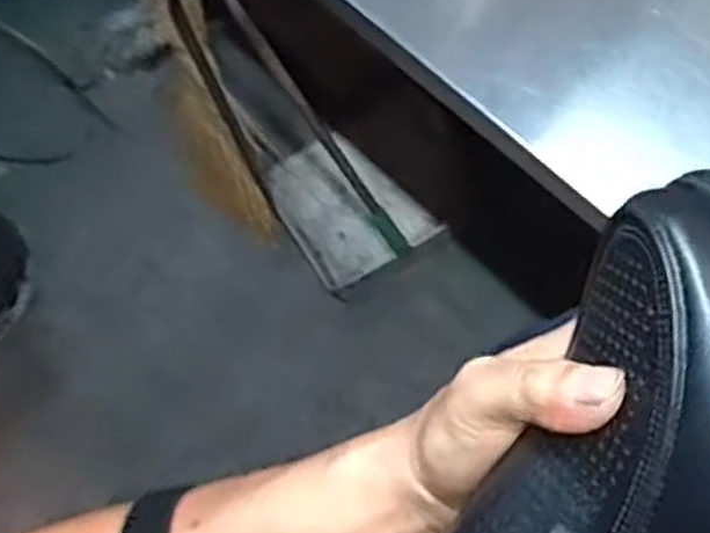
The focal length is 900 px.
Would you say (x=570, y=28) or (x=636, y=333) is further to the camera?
(x=570, y=28)

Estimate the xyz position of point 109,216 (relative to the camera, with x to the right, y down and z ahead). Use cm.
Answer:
(-40.6, -9.5, 168.6)

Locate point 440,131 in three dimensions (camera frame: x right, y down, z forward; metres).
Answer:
(0.137, -0.209, 1.374)

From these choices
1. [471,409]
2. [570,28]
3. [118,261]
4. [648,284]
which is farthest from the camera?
[118,261]

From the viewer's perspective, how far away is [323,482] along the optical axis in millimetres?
369

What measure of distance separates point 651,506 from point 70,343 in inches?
62.39

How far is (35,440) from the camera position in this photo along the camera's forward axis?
1.769 m

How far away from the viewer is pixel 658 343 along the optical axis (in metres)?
0.273

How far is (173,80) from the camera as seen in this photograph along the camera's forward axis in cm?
163.2

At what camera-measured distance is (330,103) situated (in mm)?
1439

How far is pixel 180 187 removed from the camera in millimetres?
1619

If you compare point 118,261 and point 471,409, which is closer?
point 471,409

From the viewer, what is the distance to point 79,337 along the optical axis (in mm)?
1744

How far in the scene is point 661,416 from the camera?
270mm

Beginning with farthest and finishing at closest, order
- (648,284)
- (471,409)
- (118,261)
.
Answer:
(118,261), (471,409), (648,284)

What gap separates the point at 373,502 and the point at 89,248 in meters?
1.428

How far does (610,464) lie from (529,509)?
32mm

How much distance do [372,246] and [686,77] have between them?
2.913 ft

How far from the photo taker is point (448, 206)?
4.657ft

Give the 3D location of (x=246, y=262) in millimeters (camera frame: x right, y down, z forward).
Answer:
(-170, -12, 1606)

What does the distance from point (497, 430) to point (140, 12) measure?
5.189 ft

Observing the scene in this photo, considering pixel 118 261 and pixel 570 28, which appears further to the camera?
pixel 118 261

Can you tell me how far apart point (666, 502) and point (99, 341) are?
5.102 ft
